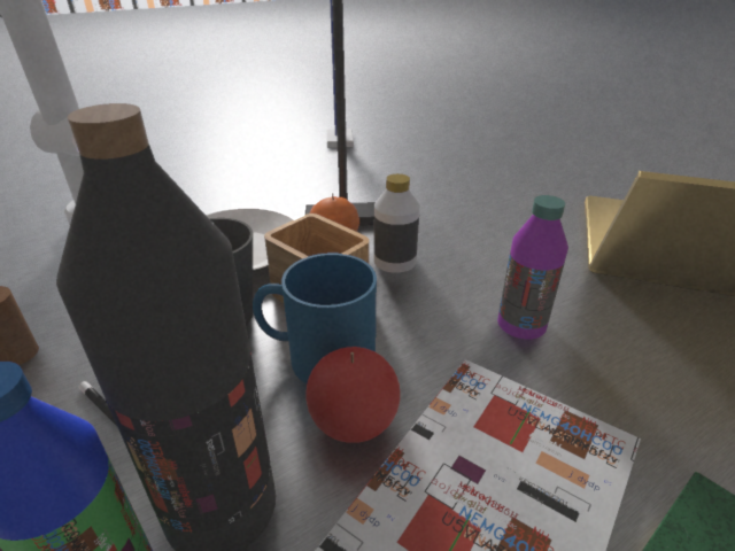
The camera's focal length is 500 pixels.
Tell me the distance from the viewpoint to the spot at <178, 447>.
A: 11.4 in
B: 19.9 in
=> A
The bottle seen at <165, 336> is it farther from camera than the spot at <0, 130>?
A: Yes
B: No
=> B
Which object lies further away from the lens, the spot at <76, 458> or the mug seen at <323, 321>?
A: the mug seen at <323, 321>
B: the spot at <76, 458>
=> A
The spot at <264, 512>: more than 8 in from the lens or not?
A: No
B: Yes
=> B
